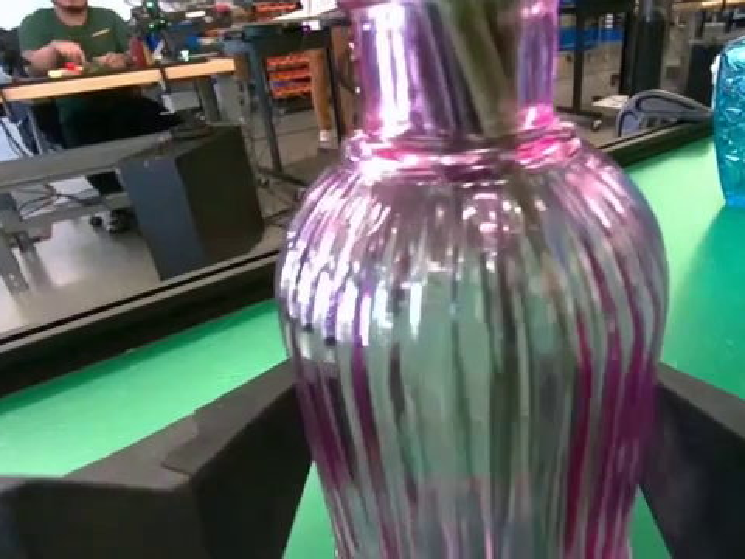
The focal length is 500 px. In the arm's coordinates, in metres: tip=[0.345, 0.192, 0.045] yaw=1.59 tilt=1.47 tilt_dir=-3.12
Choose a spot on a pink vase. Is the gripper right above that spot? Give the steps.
Pink vase: at (472, 357)
Going straight down, the gripper lands at: (468, 543)
Error right in the picture ≈ -0.002 m
Error up in the picture ≈ -0.033 m (measured parallel to the ground, though from here the point appears above the landing spot)
Picture right, in the arm's axes = (cos(yaw), sin(yaw)) = (cos(1.59), sin(1.59)) = (-0.019, 1.000)
Picture up, in the arm's axes = (-sin(yaw), cos(yaw)) = (-1.000, -0.019)
Move = error right * picture right + error up * picture up = -0.002 * (-0.019, 1.000) + (-0.033) * (-1.000, -0.019) = (0.033, -0.001) m
Target = tip + move = (0.345, 0.192) + (0.033, -0.001) = (0.378, 0.191) m
Distance to move = sqrt(0.033^2 + (-0.001)^2) = 0.033 m
Lined up (within 0.02 m)? 0.033 >= 0.02, so no
